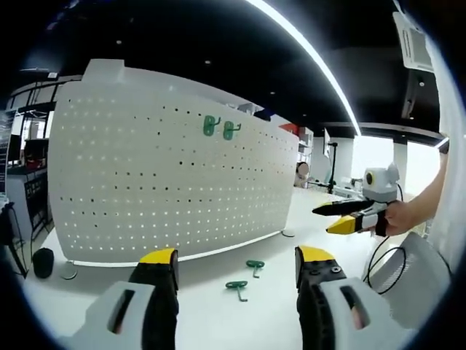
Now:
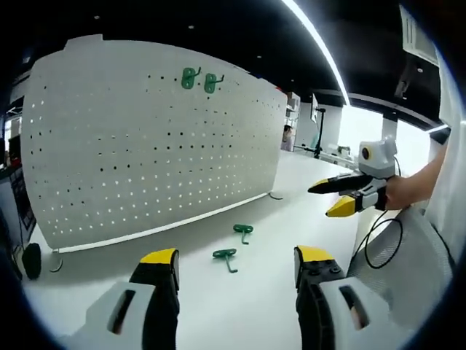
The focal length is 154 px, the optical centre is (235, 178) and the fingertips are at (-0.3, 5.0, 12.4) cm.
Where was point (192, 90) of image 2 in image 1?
[212, 137]
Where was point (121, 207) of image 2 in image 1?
[137, 236]
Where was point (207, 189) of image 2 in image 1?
[222, 224]
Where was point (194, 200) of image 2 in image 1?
[210, 234]
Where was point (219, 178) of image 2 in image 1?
[234, 213]
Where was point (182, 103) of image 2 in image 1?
[202, 147]
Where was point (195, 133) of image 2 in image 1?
[212, 172]
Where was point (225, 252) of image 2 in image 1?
[237, 283]
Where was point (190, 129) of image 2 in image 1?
[207, 168]
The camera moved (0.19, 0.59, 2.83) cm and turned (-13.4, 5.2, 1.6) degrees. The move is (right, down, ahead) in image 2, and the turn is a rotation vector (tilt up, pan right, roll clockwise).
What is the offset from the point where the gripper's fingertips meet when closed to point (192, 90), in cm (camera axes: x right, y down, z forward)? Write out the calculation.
Match in image 1: (212, 137)
Lens distortion: too large to triangulate
Estimated depth ≈ 25.4 cm
Right of the camera ≈ -8.2 cm
Down from the camera ≈ -16.7 cm
From the fingertips = (right, down, depth) - fingertips = (-8.2, -16.7, 25.4) - (-0.3, 5.0, 12.4) = (-7.9, -21.7, 13.0) cm
Between the fingers? no
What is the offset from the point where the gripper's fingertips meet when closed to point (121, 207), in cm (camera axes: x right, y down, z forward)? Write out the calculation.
Match in image 1: (137, 236)
Lens distortion: too large to triangulate
Estimated depth ≈ 22.5 cm
Right of the camera ≈ -21.1 cm
Down from the camera ≈ 5.4 cm
From the fingertips = (right, down, depth) - fingertips = (-21.1, 5.4, 22.5) - (-0.3, 5.0, 12.4) = (-20.8, 0.4, 10.1) cm
Between the fingers? no
